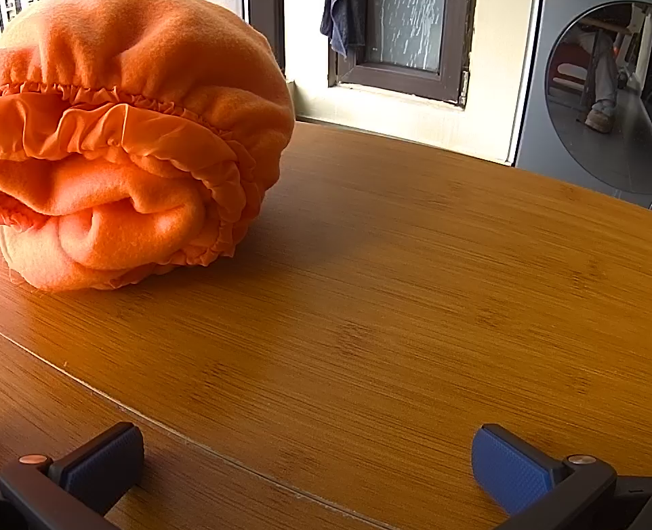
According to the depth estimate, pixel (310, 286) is 0.242 meters from the camera.
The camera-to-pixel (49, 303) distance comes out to 0.227 meters.
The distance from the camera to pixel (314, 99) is 1.651 meters.
